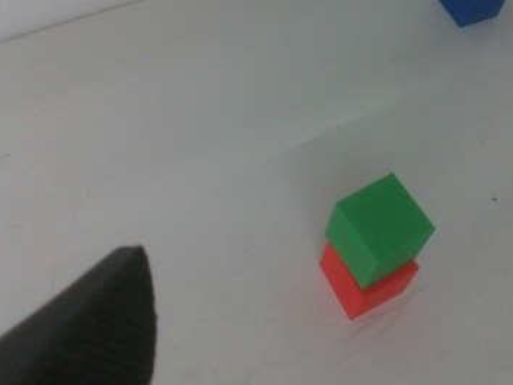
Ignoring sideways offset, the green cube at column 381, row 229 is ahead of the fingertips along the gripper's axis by 0.27 m.
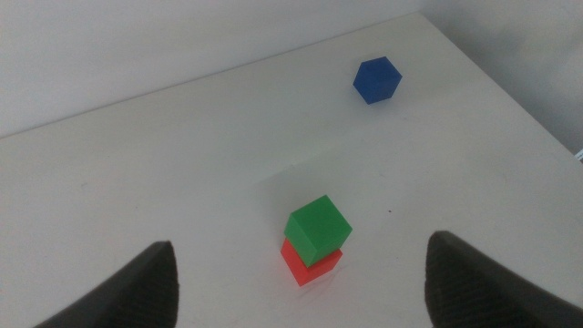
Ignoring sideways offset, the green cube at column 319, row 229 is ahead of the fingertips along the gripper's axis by 0.27 m.
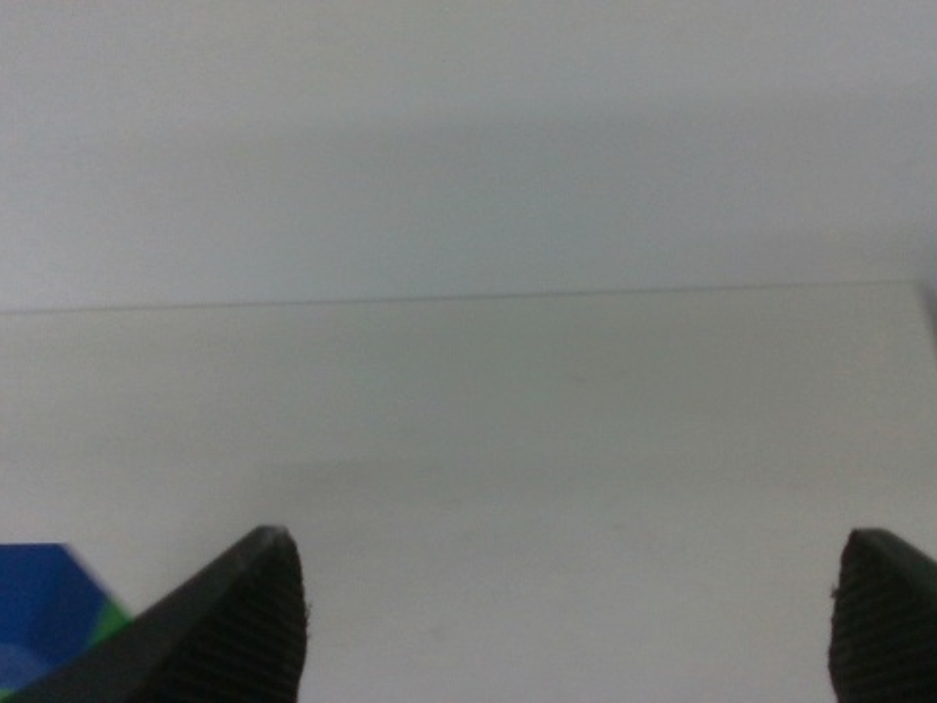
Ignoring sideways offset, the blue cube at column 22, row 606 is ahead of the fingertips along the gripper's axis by 0.24 m.
